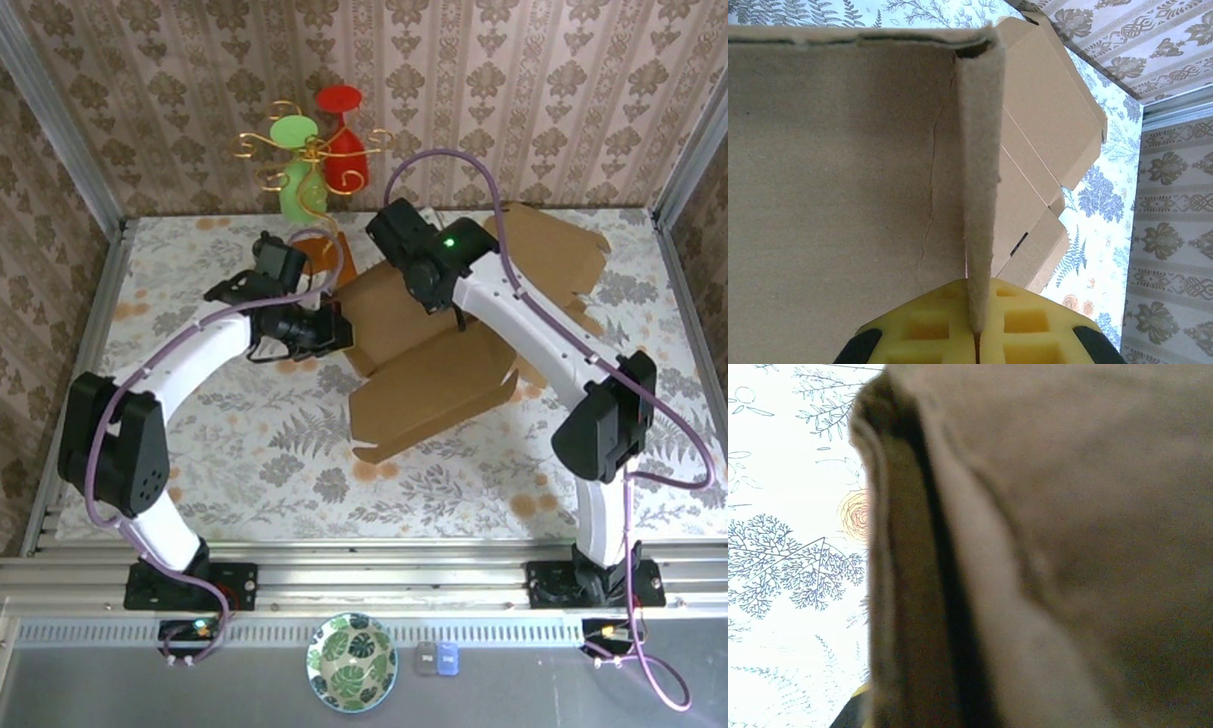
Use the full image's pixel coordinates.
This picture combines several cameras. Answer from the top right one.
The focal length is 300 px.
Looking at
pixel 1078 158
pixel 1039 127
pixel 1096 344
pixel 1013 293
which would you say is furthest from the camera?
pixel 1078 158

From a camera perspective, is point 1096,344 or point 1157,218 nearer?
point 1096,344

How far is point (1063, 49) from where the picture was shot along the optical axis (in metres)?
0.470

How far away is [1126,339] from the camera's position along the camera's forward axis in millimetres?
530

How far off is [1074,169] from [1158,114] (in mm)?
275

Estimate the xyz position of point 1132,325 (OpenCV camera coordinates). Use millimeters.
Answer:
(290, 260, 531)

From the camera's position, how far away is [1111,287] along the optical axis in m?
0.486

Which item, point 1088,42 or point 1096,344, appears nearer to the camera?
point 1096,344

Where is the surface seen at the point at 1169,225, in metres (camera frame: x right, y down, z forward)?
(0.359, 0.079, 0.534)

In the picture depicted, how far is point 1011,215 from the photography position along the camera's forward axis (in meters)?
0.381

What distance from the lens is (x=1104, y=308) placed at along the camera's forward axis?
47.2cm

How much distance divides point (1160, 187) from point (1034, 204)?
1.074 feet

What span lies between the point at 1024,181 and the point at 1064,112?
0.143 m

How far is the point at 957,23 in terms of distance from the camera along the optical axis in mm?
378

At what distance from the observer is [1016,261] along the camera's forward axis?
37.6cm

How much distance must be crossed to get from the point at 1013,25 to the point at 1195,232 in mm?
450

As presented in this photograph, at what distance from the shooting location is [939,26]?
364 mm

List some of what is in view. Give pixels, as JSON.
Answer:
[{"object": "upright cardboard wall", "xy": [982, 174]}]
